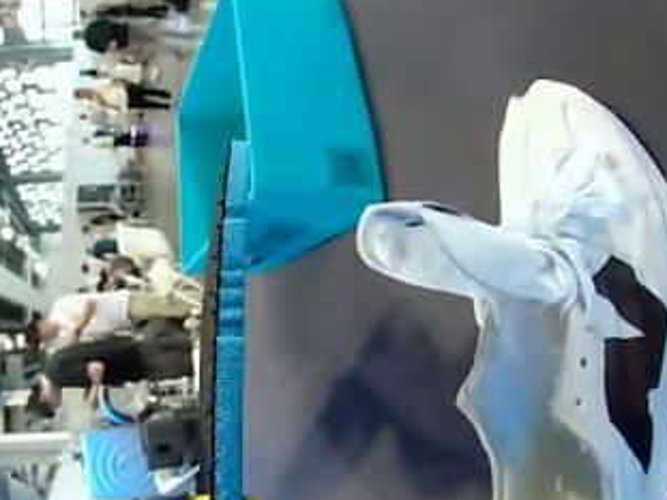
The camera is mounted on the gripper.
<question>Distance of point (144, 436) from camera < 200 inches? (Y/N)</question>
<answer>Y</answer>
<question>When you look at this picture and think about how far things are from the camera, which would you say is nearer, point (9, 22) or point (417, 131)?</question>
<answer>point (417, 131)</answer>
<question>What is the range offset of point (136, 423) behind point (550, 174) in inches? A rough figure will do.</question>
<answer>94</answer>
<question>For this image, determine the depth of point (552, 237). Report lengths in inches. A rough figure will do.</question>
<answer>7</answer>
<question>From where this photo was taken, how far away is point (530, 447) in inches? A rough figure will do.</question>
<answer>8</answer>
